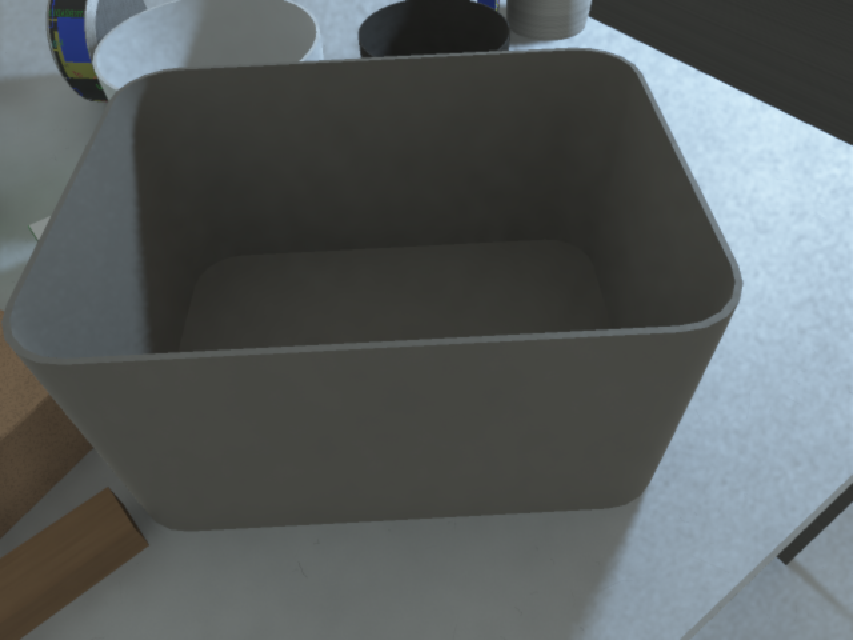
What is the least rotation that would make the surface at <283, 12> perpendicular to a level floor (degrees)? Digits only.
1
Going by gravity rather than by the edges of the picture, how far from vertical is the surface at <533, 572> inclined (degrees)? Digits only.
90
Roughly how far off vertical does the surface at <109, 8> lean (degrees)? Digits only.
0
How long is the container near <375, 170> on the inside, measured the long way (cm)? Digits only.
22.1
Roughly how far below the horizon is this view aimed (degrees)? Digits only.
49
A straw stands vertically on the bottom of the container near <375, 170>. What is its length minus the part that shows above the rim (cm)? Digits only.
11.4
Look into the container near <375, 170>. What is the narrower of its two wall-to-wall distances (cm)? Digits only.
16.1
